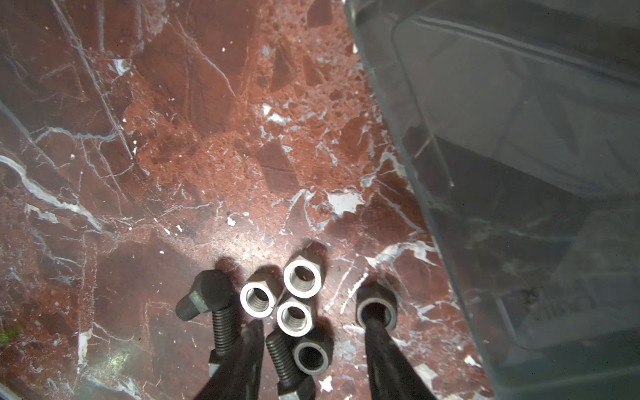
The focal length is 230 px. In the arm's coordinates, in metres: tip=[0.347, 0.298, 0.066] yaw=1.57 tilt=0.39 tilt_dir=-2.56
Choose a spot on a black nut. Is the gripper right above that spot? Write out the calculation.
Black nut: pixel (314, 347)
Going straight down, the gripper lands at: (327, 276)
Gap right in the picture ~ -0.007 m
Gap up in the picture ~ -0.043 m
Picture right, in the arm's axes = (cos(yaw), sin(yaw)) = (cos(1.57), sin(1.57)) = (0.001, 1.000)
Picture up, in the arm's axes = (-sin(yaw), cos(yaw)) = (-1.000, 0.001)
Move = gap right * picture right + gap up * picture up = -0.007 * (0.001, 1.000) + (-0.043) * (-1.000, 0.001) = (0.043, -0.007) m
New position = tip + move = (0.347, 0.298) + (0.043, -0.007) = (0.390, 0.291) m
Length of the move = sqrt(0.043**2 + (-0.007)**2) = 0.044 m
Lined up (within 0.02 m)? 0.044 >= 0.02, so no
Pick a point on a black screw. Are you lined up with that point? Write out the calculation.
Black screw: pixel (278, 342)
Going straight down, the gripper lands at: (327, 276)
Gap right in the picture ~ -0.031 m
Gap up in the picture ~ -0.043 m
Picture right, in the arm's axes = (cos(yaw), sin(yaw)) = (cos(1.57), sin(1.57)) = (0.001, 1.000)
Picture up, in the arm's axes = (-sin(yaw), cos(yaw)) = (-1.000, 0.001)
Move = gap right * picture right + gap up * picture up = -0.031 * (0.001, 1.000) + (-0.043) * (-1.000, 0.001) = (0.043, -0.031) m
New position = tip + move = (0.347, 0.298) + (0.043, -0.031) = (0.390, 0.267) m
Length of the move = sqrt(0.043**2 + (-0.031)**2) = 0.053 m
Lined up (within 0.02 m)? 0.053 >= 0.02, so no
